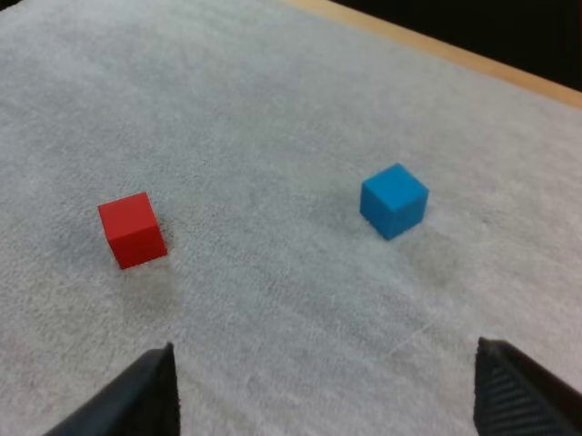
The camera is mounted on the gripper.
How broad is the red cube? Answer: 4.0 cm
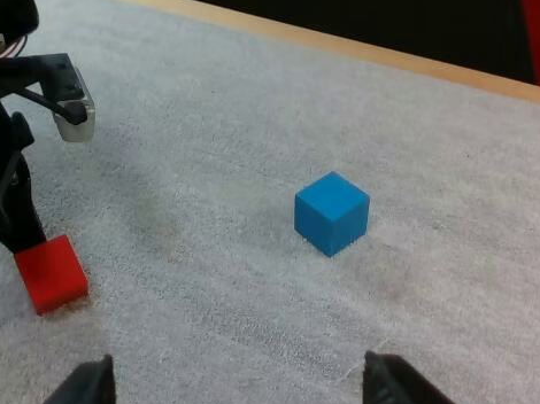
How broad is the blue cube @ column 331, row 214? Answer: 5.6 cm
